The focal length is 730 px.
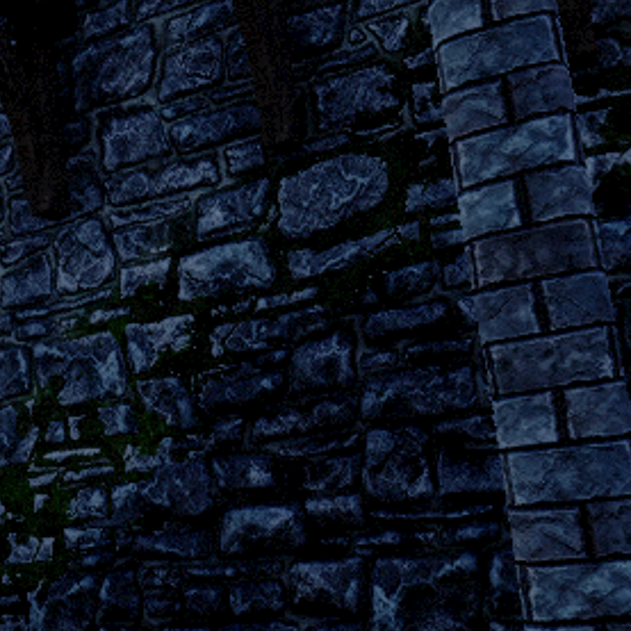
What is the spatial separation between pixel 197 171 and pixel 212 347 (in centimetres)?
134

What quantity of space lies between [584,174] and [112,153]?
466cm

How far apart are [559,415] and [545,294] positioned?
334mm

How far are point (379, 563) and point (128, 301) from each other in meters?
2.77

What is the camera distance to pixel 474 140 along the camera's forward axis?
6.90 feet

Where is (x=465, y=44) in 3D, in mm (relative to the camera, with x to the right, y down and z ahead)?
(452, -805, 2142)

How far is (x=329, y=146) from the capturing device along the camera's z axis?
17.0 feet

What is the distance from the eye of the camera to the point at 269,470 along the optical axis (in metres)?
4.97

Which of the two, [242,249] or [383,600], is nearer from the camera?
[383,600]

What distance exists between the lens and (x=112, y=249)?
19.2 feet

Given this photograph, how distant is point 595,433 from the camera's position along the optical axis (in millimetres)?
1897

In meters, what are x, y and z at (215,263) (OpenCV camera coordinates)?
(-0.72, -0.39, 5.46)

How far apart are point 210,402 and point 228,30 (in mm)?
2794

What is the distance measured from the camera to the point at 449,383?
438cm

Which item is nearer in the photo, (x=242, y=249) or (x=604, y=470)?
(x=604, y=470)

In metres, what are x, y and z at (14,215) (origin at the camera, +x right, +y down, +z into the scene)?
(-2.48, -0.83, 6.28)

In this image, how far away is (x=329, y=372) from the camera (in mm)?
4917

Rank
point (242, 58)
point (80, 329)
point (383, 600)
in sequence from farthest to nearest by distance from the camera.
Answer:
point (80, 329)
point (242, 58)
point (383, 600)

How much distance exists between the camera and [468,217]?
6.91 feet

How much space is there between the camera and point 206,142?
559 centimetres

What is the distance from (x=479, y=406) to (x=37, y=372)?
366 centimetres

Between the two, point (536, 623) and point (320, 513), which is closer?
point (536, 623)

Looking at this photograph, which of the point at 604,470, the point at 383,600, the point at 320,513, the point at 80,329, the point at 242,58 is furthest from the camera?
the point at 80,329
